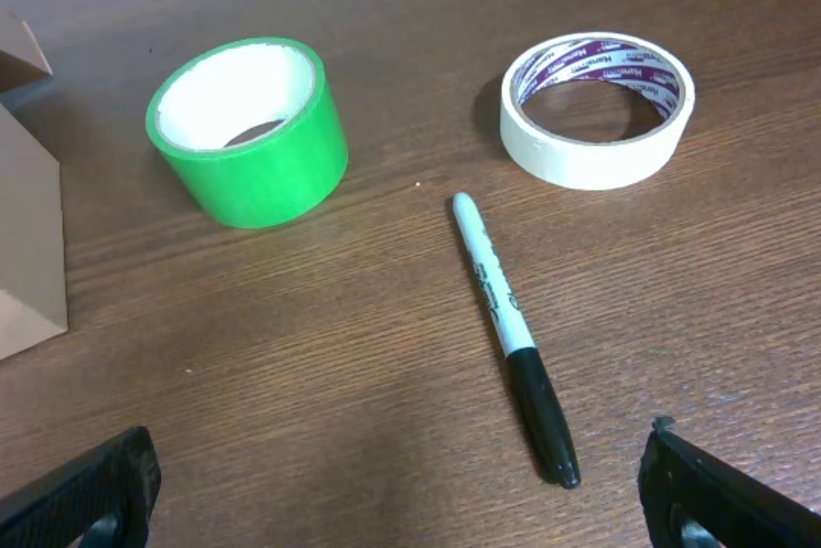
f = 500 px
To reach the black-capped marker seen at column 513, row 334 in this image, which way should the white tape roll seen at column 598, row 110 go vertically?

down

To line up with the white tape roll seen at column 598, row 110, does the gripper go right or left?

right

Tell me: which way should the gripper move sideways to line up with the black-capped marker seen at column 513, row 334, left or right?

right

